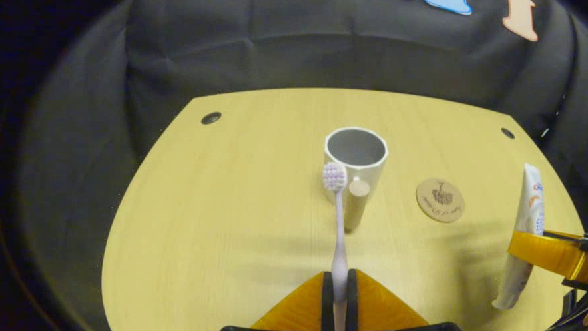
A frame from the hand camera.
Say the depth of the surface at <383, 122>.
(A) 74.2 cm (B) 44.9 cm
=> B
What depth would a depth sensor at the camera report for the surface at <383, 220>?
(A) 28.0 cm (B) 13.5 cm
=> A
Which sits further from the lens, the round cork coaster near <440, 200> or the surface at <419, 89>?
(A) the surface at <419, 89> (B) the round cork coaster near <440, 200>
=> A
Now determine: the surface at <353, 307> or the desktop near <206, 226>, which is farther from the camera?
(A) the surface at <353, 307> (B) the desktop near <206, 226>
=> B
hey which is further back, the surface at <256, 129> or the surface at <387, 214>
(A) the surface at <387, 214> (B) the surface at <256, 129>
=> B
